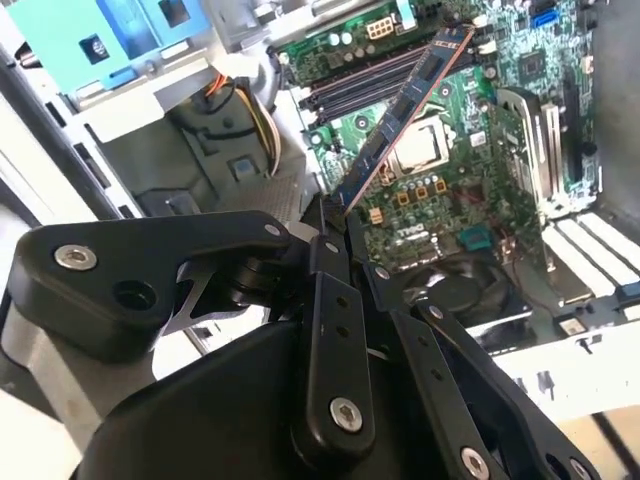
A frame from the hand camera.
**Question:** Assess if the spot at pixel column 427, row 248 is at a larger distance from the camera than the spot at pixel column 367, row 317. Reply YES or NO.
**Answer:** YES

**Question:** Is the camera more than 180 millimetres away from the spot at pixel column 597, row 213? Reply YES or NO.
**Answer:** YES

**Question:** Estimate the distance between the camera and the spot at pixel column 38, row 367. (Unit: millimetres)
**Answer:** ~67 millimetres

